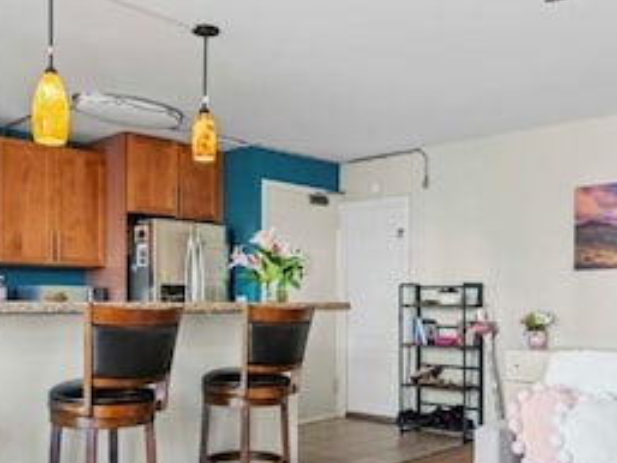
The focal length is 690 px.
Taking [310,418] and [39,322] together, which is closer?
[39,322]

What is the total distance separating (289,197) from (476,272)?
180cm

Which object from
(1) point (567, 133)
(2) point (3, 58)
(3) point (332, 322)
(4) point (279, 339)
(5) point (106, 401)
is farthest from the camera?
(3) point (332, 322)

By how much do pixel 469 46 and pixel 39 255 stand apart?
342 centimetres

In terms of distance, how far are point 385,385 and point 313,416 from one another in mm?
743

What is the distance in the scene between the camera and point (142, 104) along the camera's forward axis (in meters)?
4.35

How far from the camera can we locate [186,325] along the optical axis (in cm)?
347

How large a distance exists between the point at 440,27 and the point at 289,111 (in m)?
1.71

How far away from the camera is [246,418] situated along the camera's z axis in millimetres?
3210

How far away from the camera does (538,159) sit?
5.59 m

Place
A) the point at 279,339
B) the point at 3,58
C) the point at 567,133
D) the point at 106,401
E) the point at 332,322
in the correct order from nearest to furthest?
the point at 106,401, the point at 279,339, the point at 3,58, the point at 567,133, the point at 332,322

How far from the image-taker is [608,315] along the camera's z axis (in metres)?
5.09

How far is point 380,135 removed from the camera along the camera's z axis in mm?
5814

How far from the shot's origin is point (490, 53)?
12.9ft

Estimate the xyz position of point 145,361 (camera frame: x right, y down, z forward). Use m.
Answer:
(-0.65, 0.52, 2.67)

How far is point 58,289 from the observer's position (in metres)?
5.14

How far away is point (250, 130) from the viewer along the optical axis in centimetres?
564

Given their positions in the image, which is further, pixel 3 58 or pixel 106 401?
pixel 3 58

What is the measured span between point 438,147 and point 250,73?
2.49 m

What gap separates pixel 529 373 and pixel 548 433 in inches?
101

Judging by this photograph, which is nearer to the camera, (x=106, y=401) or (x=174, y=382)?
(x=106, y=401)

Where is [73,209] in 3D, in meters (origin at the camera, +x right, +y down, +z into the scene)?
(-1.87, -0.15, 5.47)

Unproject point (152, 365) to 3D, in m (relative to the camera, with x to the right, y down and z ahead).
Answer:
(-0.63, 0.55, 2.70)
